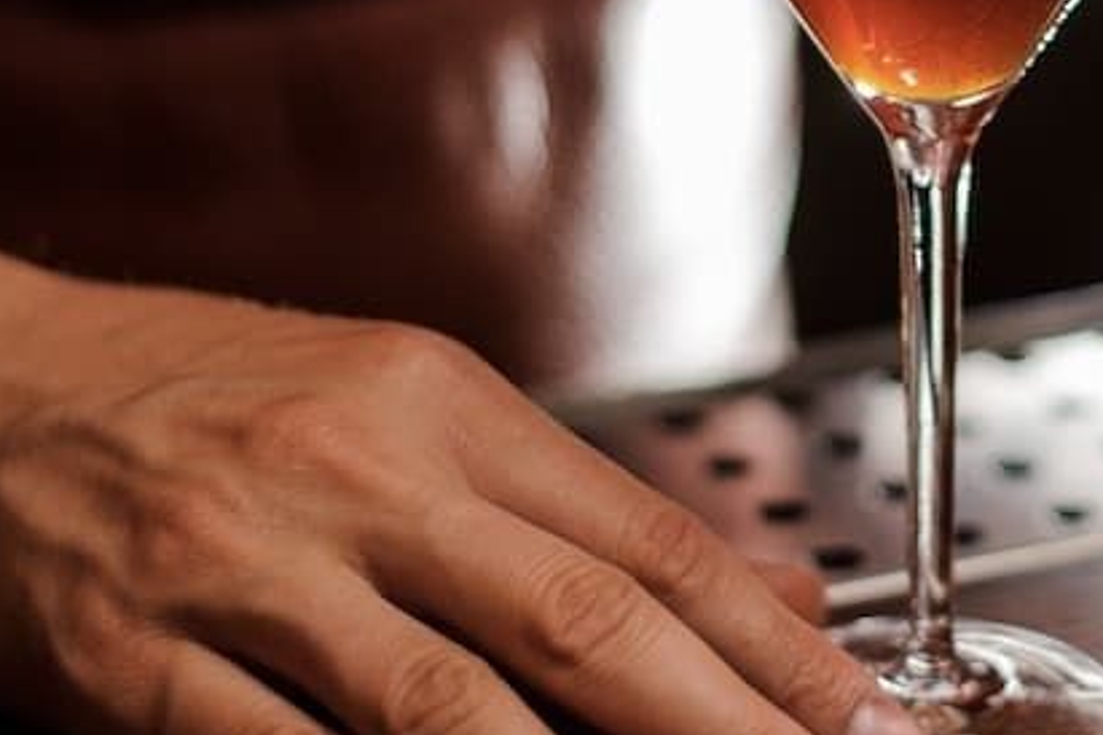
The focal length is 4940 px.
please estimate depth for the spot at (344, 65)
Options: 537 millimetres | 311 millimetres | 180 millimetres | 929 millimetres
929 millimetres
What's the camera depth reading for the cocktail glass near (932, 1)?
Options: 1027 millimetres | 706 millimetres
706 millimetres
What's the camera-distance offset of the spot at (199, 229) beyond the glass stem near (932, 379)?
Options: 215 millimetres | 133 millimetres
215 millimetres
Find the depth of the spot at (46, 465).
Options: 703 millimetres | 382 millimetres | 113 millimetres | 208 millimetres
703 millimetres
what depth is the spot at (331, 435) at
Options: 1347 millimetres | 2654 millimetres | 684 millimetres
684 millimetres
